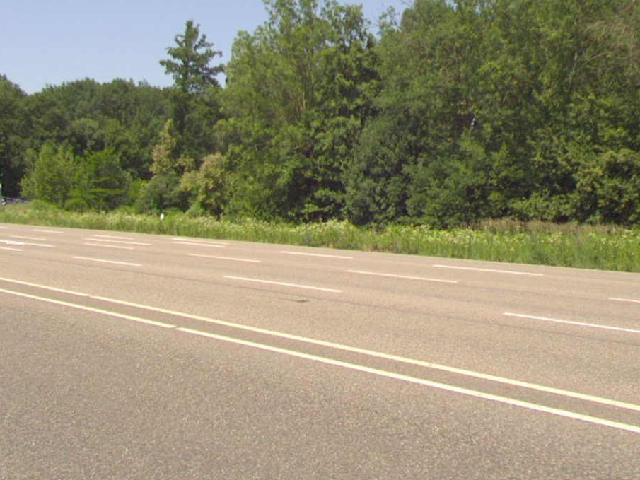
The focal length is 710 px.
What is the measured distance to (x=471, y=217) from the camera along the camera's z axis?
111ft

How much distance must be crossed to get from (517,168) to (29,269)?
25579 millimetres

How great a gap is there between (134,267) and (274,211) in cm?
2793

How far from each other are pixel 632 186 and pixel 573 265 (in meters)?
11.4

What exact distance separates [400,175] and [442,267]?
59.5 feet

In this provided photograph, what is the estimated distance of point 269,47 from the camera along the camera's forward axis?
4340cm

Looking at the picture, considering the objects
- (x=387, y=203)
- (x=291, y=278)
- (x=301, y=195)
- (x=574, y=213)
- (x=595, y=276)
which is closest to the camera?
(x=291, y=278)

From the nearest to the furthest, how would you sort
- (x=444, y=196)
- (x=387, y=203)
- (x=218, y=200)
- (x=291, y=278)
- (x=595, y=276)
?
(x=291, y=278)
(x=595, y=276)
(x=444, y=196)
(x=387, y=203)
(x=218, y=200)

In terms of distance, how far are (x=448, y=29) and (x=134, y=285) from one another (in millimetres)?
26024

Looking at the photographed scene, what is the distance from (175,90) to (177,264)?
64.8 meters

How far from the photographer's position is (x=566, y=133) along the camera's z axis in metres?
31.9

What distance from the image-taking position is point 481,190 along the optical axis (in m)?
34.1

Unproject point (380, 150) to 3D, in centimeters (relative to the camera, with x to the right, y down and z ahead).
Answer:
(325, -471, 3760)

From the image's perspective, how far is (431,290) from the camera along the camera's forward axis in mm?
13070

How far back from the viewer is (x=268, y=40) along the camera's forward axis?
142ft

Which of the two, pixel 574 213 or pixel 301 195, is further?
pixel 301 195

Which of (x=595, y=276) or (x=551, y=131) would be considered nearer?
(x=595, y=276)

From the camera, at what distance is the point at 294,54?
43204 millimetres

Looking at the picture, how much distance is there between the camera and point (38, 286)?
1149cm

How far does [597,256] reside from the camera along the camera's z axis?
1954 centimetres

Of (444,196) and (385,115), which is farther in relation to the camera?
(385,115)

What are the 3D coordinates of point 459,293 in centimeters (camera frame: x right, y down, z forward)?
(250, 91, 1268)

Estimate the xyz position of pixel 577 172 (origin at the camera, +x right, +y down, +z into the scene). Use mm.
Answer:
(11989, -3033, 32412)
